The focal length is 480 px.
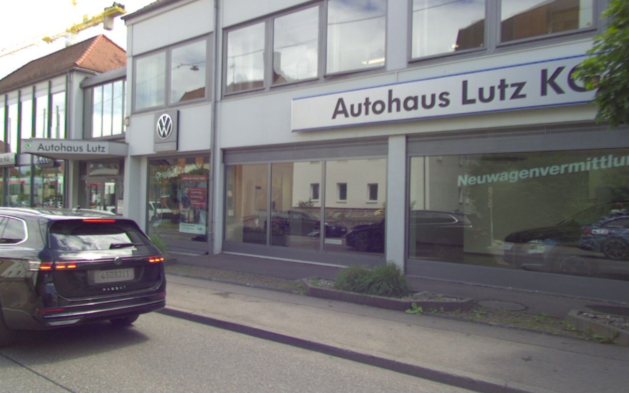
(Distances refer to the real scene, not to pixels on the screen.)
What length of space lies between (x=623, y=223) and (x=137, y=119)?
15.6 metres

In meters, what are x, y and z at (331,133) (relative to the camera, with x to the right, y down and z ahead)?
(0.38, -1.41, 11.22)

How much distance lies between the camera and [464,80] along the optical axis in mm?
9229

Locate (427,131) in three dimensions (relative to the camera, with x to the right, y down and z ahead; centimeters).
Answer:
(221, -127, 998)

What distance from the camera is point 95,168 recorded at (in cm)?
1694

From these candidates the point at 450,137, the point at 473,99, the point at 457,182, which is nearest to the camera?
the point at 473,99

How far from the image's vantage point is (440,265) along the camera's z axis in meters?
9.84

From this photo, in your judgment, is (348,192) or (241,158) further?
(348,192)

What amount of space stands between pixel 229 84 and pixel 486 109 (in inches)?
264

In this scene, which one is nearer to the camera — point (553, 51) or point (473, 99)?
point (553, 51)

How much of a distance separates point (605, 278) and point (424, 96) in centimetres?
422

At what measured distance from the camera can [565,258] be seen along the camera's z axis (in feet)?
28.4

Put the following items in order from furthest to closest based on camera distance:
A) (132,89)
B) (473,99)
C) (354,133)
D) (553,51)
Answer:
(132,89) → (354,133) → (473,99) → (553,51)

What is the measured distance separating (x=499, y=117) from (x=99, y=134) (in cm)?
1166

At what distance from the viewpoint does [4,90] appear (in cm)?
2095

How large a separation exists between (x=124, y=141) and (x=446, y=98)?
34.9 ft

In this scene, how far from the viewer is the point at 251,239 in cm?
1255

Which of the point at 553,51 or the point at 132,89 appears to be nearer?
the point at 553,51

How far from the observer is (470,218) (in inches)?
606

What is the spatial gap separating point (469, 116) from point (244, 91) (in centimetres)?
575

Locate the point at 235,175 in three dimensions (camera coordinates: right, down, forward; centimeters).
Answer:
(-226, -57, 1360)

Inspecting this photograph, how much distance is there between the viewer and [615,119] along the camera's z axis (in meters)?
8.29

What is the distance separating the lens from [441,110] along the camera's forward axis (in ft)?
31.6
